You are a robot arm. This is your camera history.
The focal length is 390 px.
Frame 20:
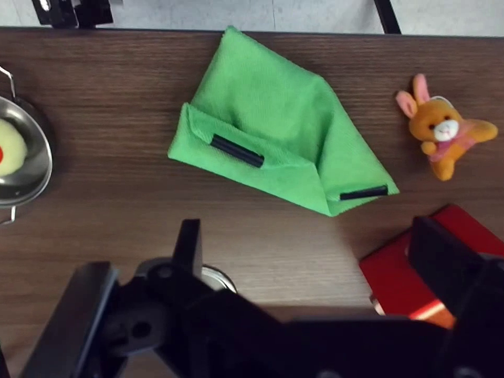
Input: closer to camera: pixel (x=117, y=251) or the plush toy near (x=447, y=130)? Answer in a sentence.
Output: Looking at pixel (x=117, y=251) and the plush toy near (x=447, y=130), what sits nearer the lens is the plush toy near (x=447, y=130).
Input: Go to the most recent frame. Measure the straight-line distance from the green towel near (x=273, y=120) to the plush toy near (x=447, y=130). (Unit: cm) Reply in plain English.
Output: Straight-line distance, the green towel near (x=273, y=120) to the plush toy near (x=447, y=130): 13.7cm.
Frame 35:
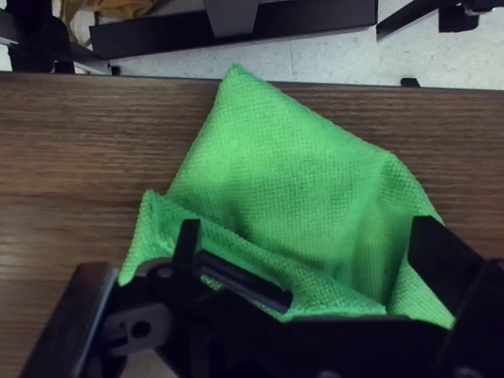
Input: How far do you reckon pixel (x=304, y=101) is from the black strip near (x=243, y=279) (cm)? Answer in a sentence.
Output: Between pixel (x=304, y=101) and the black strip near (x=243, y=279), the distance is 9.2cm.
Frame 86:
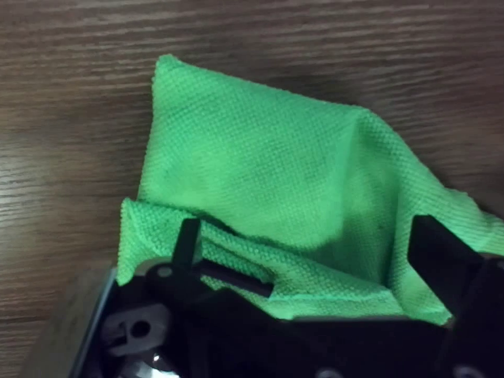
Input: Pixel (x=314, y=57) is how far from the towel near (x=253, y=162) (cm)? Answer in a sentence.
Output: As the crow flies, the towel near (x=253, y=162) to pixel (x=314, y=57) is 5.1cm.
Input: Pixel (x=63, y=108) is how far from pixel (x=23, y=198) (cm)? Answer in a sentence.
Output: distance from pixel (x=23, y=198) to pixel (x=63, y=108) is roughly 5.3cm
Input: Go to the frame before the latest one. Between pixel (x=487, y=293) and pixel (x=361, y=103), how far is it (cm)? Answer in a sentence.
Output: The estimated distance from pixel (x=487, y=293) to pixel (x=361, y=103) is 11.5cm.
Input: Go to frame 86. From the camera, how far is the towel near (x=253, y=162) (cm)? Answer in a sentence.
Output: The image puts the towel near (x=253, y=162) at a depth of 16.5cm.
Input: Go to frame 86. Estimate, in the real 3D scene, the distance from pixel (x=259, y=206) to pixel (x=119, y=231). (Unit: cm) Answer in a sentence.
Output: Measured point to point, pixel (x=259, y=206) and pixel (x=119, y=231) are 7.6cm apart.
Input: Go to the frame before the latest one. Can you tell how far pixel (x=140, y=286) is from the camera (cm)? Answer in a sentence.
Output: The estimated depth of pixel (x=140, y=286) from the camera is 11.2cm.
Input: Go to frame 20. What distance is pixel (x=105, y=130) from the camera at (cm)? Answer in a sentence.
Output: Looking through the camera, pixel (x=105, y=130) is about 33.9cm away.
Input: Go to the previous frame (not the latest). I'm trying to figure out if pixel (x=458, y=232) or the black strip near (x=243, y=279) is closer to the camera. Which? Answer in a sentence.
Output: The nearer to the camera, of pixel (x=458, y=232) and the black strip near (x=243, y=279), is the black strip near (x=243, y=279).
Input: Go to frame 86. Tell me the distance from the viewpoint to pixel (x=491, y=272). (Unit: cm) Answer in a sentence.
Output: Along the camera's viewing axis, pixel (x=491, y=272) is 11.4cm out.
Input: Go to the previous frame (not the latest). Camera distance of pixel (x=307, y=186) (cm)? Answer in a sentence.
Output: The image puts pixel (x=307, y=186) at a depth of 17.5cm.
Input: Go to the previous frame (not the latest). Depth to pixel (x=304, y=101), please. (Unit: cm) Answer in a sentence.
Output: From where the picture was taken, pixel (x=304, y=101) is about 19.1cm away.
